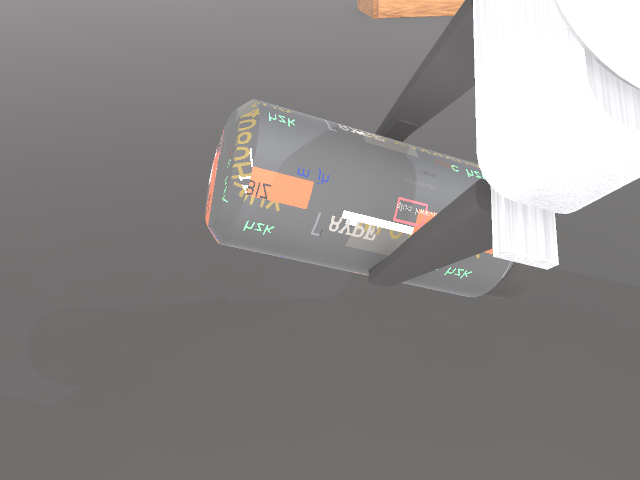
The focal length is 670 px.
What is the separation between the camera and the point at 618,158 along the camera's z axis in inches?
6.65

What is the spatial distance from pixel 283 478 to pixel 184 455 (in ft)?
0.148

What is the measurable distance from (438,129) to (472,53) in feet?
1.559

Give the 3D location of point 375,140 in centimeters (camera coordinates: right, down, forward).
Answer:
(2.3, -4.1, 27.9)

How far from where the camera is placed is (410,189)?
0.272m

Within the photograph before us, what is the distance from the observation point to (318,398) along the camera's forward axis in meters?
0.321

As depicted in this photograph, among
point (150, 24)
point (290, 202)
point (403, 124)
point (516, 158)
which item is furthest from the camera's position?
point (150, 24)

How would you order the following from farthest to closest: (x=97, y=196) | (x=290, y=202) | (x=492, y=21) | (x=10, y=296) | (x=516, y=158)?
(x=97, y=196), (x=10, y=296), (x=290, y=202), (x=492, y=21), (x=516, y=158)

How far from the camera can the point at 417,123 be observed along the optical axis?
0.962 feet

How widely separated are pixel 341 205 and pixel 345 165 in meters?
0.016

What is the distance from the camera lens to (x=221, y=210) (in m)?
0.259

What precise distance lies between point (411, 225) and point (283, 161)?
5.9 cm

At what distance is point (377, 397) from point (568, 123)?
0.626 ft

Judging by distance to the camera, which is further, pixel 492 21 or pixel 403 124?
pixel 403 124

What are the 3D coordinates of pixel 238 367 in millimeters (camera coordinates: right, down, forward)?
(-42, 65, 344)

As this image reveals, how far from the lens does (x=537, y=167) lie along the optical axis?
17.8 centimetres

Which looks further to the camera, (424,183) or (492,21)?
(424,183)

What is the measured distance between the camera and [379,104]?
0.814 m

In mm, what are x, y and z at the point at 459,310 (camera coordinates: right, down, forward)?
(81, 41, 390)

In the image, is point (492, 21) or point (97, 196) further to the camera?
point (97, 196)

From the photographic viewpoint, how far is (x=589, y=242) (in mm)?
467

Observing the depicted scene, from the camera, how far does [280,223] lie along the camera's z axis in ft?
0.852

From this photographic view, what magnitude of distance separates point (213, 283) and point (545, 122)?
0.943 feet
